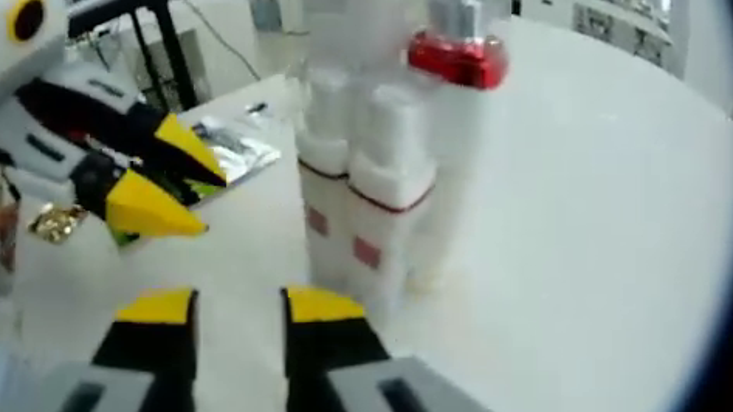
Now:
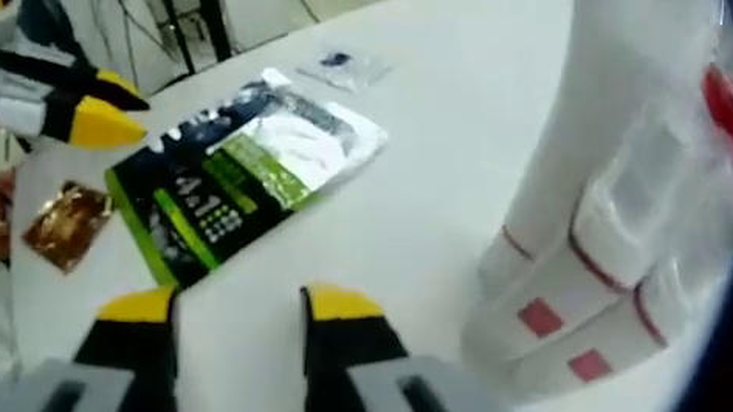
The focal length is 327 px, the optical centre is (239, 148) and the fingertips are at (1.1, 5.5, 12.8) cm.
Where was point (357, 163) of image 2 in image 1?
[251, 170]
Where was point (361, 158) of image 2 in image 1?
[255, 167]
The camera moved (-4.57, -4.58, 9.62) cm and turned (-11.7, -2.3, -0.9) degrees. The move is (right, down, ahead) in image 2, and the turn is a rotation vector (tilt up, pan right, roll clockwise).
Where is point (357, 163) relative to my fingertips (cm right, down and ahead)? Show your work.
Match in image 1: (251, 170)
Lens distortion: small
With the camera's turn undone = (251, 170) rotated by (11.7, 2.3, 0.9) degrees = (265, 103)
Parallax in x = 265 − 357 = -92 px
Pixels from centre = 265 − 239 = 26 px
Depth = (focal length × move right − pixels from centre × move ahead) / parallax = (327 × (-4.57) − 26 × 9.62) / (-92) = (-1494.39 − 250.12) / (-92) = -1744.51 / (-92) = 19.0 cm
Right of the camera ≈ 7.1 cm
Down from the camera ≈ 0.9 cm
From the fingertips = (right, down, depth) − fingertips = (7.1, 0.9, 19.0) − (1.1, 5.5, 12.8) = (6.0, -4.6, 6.2) cm
Between the fingers? no
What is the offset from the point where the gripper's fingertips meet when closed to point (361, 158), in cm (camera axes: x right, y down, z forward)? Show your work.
Match in image 1: (255, 167)
Lens distortion: too large to triangulate
Depth by eye ≈ 18.1 cm
Right of the camera ≈ 7.1 cm
Down from the camera ≈ 0.6 cm
From the fingertips = (right, down, depth) − fingertips = (7.1, 0.6, 18.1) − (1.1, 5.5, 12.8) = (6.0, -4.9, 5.3) cm
Between the fingers? no
